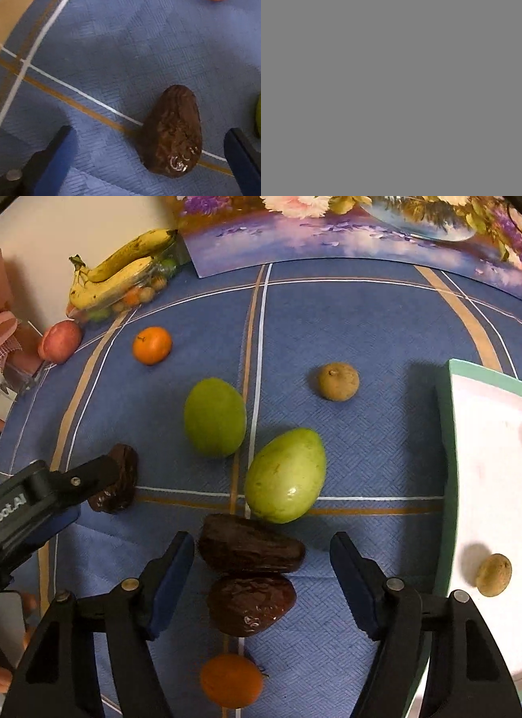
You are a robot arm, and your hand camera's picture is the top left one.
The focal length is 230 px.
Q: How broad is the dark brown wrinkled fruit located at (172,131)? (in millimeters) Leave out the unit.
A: 37
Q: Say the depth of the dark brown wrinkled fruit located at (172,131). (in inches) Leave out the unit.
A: 4
